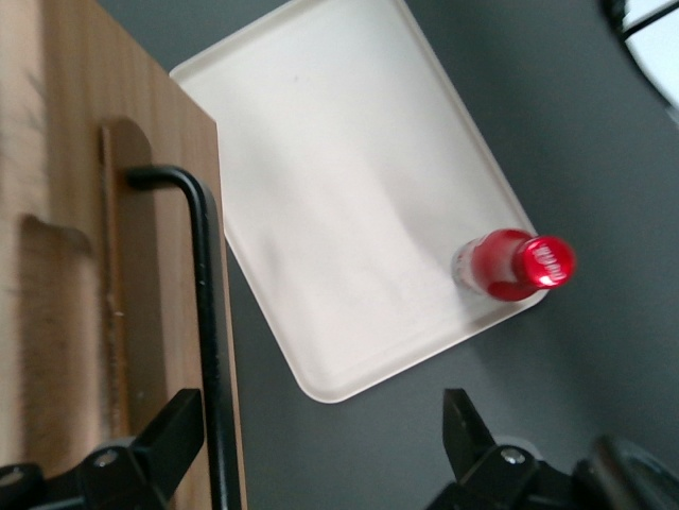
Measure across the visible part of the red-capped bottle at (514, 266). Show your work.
Physical size ≈ 4.8 cm
Edge pixels: (514, 230), (514, 300)
Apparent size = 300 - 230 = 70 px
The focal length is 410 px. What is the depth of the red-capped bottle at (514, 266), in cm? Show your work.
Depth = focal length · physical size / apparent size = 410 · 4.8 / 70 = 28.1 cm
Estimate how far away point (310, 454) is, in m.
0.41
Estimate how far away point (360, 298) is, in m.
0.41
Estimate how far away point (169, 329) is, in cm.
16.6
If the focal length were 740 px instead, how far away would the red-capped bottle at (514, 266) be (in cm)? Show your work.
Depth = focal length · physical size / apparent size = 740 · 4.8 / 70 = 50.7 cm
